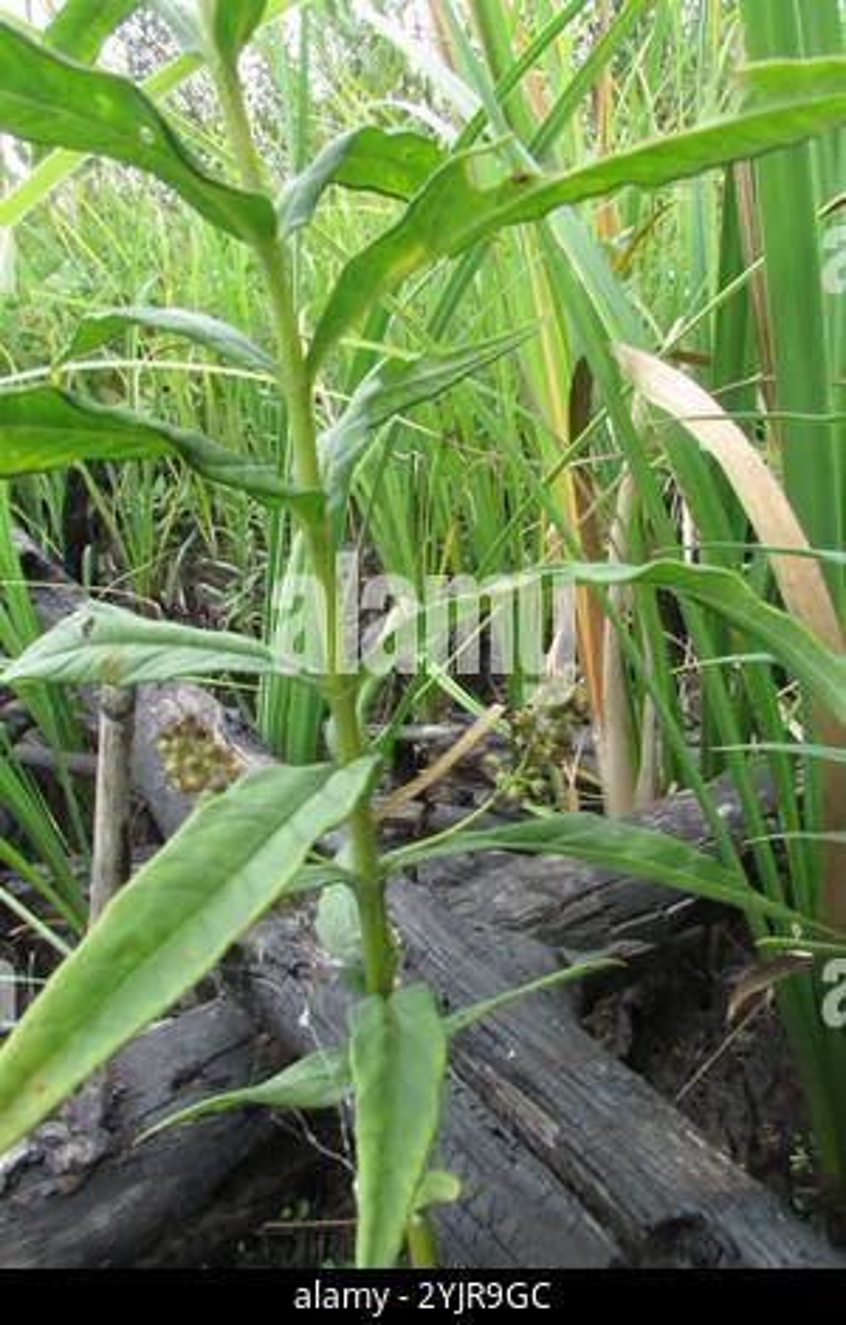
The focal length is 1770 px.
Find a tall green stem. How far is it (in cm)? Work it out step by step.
Pixel: (314, 542)
Opposite edges: (221, 60), (390, 990)
Apparent size = √((390 - 221)² + (990 - 60)²) = 945 px
True size ≈ 34.0 cm
Distance from the camera = focal length × true size / apparent size = 1770 × 34.0 / 945 = 63.7 cm
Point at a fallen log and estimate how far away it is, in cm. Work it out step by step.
Pixel: (520, 1067)
Opposite edges: (35, 593), (841, 1264)
Apparent size = √((841 - 35)² + (1264 - 593)²) = 1049 px
True size ≈ 42.8 cm
Distance from the camera = focal length × true size / apparent size = 1770 × 42.8 / 1049 = 72.2 cm
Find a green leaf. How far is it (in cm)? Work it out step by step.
Pixel: (393, 1112)
Opposite edges: (382, 1267), (407, 988)
Apparent size = √((407 - 382)² + (1267 - 988)²) = 280 px
True size ≈ 8.8 cm
Distance from the camera = focal length × true size / apparent size = 1770 × 8.8 / 280 = 55.6 cm
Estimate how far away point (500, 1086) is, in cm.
74.0
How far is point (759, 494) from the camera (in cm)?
75.8
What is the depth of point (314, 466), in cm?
62.5
